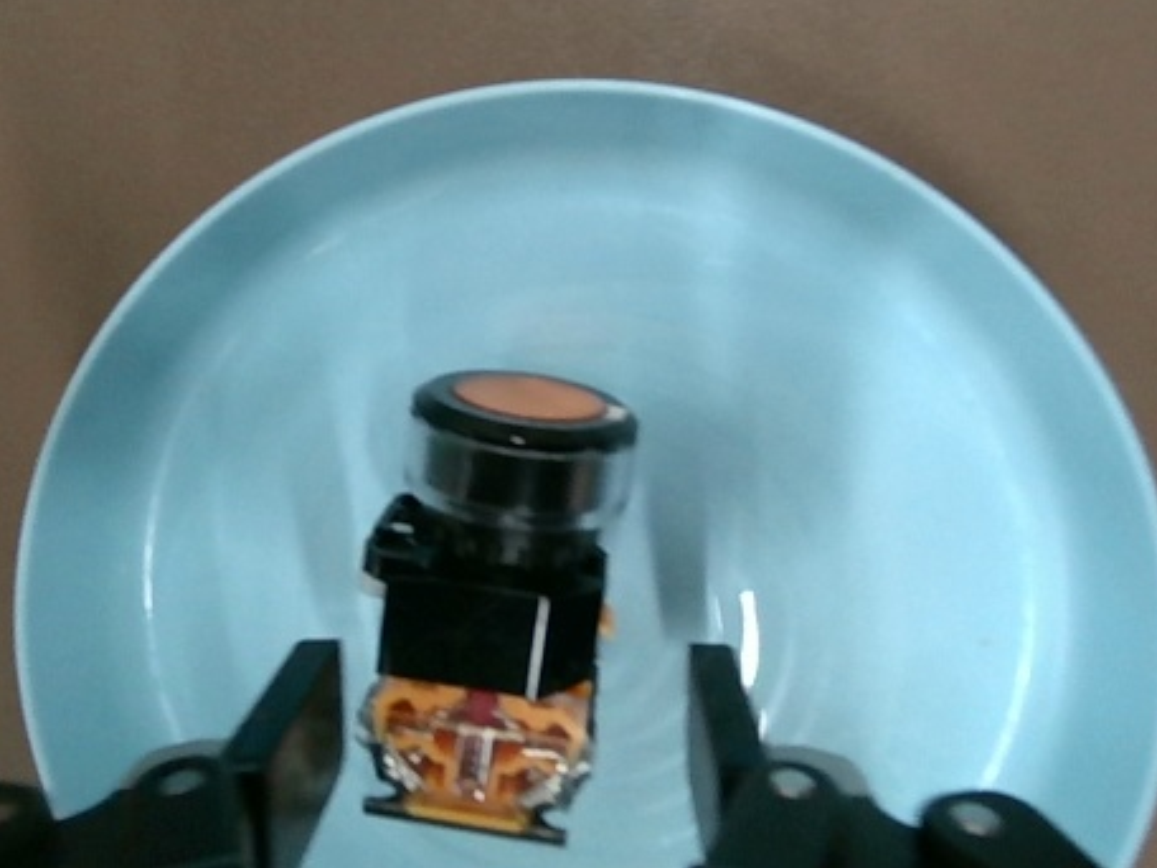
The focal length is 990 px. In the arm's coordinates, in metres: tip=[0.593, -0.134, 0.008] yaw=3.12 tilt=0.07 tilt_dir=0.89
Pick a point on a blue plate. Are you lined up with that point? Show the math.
Blue plate: at (945, 369)
Spot straight below the gripper: (512, 725)
Offset right in the picture ≈ 0.072 m
Offset up in the picture ≈ 0.059 m
Picture right, in the arm's axes = (cos(yaw), sin(yaw)) = (cos(3.12), sin(3.12)) = (-1.000, 0.022)
Picture up, in the arm's axes = (-sin(yaw), cos(yaw)) = (-0.022, -1.000)
Move = offset right * picture right + offset up * picture up = 0.072 * (-1.000, 0.022) + 0.059 * (-0.022, -1.000) = (-0.073, -0.057) m
New position = tip + move = (0.593, -0.134) + (-0.073, -0.057) = (0.520, -0.191) m
Distance to move = sqrt((-0.073)^2 + (-0.057)^2) = 0.093 m
Lined up (within 0.02 m)? 0.093 >= 0.02, so no
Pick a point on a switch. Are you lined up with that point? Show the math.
Switch: at (498, 607)
Spot straight below the gripper: (512, 725)
Offset right in the picture ≈ 0.000 m
Offset up in the picture ≈ 0.027 m
Picture right, in the arm's axes = (cos(yaw), sin(yaw)) = (cos(3.12), sin(3.12)) = (-1.000, 0.022)
Picture up, in the arm's axes = (-sin(yaw), cos(yaw)) = (-0.022, -1.000)
Move = offset right * picture right + offset up * picture up = 0.000 * (-1.000, 0.022) + 0.027 * (-0.022, -1.000) = (-0.001, -0.027) m
New position = tip + move = (0.593, -0.134) + (-0.001, -0.027) = (0.592, -0.161) m
Distance to move = sqrt((-0.001)^2 + (-0.027)^2) = 0.027 m
Lined up (within 0.02 m)? 0.027 >= 0.02, so no
